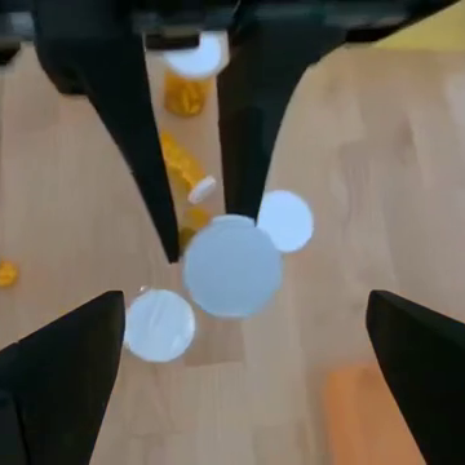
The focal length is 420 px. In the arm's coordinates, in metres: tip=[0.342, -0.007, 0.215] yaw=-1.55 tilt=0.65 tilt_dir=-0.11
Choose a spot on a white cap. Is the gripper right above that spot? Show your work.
White cap: pixel (160, 327)
Going straight down, the gripper lands at: (244, 306)
Gap right in the image: about -0.021 m
Gap up in the image: about 0.005 m (measured in the arm's xy plane; from this camera angle, the point appears below the landing spot)
Image right, in the arm's axes = (cos(yaw), sin(yaw)) = (cos(-1.55), sin(-1.55)) = (0.021, -1.000)
Image up, in the arm's axes = (-sin(yaw), cos(yaw)) = (1.000, 0.021)
Move = gap right * image right + gap up * image up = -0.021 * (0.021, -1.000) + 0.005 * (1.000, 0.021) = (0.005, 0.021) m
Goal = tip + move = (0.342, -0.007) + (0.005, 0.021) = (0.347, 0.014) m
Length of the move = sqrt(0.005^2 + 0.021^2) = 0.022 m
Lined up (within 0.02 m)? 0.022 >= 0.02, so no
